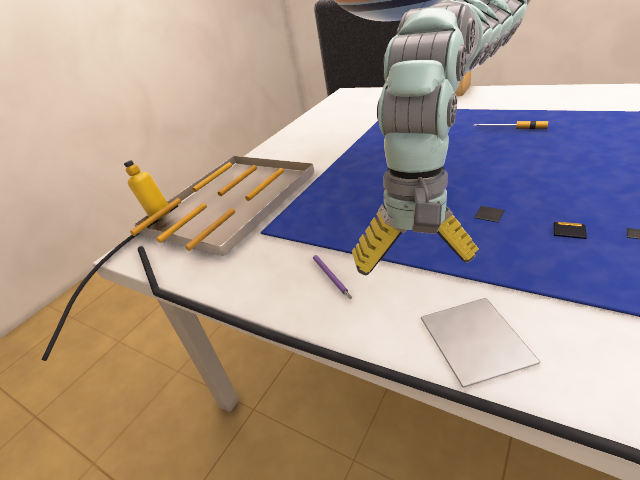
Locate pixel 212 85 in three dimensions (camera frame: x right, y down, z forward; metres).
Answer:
(-0.770, -1.107, 2.811)

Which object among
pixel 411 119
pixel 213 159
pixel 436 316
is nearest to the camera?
pixel 411 119

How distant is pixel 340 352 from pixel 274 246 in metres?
0.346

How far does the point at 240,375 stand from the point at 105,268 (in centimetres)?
76.9

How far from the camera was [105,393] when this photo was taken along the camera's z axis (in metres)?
1.574

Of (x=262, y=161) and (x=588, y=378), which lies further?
(x=262, y=161)

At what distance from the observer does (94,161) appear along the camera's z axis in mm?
2197

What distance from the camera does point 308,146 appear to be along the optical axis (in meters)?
1.347

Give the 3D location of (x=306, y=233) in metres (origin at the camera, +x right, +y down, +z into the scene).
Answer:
(-0.031, -0.015, 0.910)

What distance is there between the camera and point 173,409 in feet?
4.793

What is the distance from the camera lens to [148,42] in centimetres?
234.3

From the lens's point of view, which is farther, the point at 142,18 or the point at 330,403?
the point at 142,18

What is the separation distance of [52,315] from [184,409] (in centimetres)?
108.6

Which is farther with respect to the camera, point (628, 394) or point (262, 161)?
point (262, 161)

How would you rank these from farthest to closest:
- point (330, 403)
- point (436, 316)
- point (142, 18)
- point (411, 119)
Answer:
point (142, 18) → point (330, 403) → point (436, 316) → point (411, 119)

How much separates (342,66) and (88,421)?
6.506 feet

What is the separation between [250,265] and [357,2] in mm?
598

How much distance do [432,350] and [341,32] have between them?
1837 mm

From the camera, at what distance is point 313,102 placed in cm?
372.7

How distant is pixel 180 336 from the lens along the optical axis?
1190mm

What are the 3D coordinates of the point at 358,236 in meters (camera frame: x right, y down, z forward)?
(0.085, -0.008, 0.866)

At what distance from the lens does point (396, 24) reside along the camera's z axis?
1.829 m

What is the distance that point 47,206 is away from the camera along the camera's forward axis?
80.06 inches
